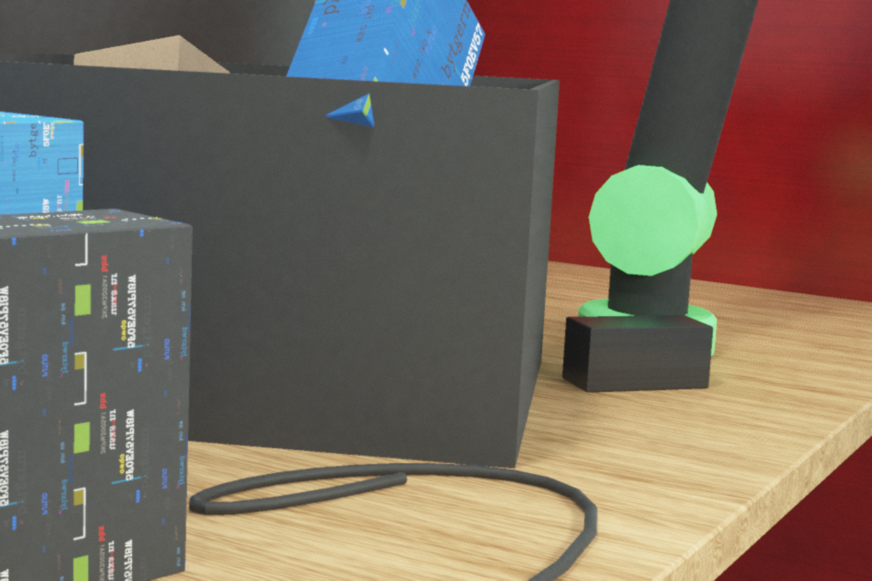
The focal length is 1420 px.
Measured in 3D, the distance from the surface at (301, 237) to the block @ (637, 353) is 31.5 cm.
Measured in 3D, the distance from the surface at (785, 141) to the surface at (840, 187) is 7.6 cm.
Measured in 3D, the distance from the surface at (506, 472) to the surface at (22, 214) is 31.6 cm.
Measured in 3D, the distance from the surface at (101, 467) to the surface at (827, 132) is 106.3 cm.
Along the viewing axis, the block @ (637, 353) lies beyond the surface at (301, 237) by 20.7 cm.
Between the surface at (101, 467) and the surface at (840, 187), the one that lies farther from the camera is the surface at (840, 187).
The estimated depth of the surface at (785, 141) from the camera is 150.6 cm.
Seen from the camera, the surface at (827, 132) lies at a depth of 148.3 cm.
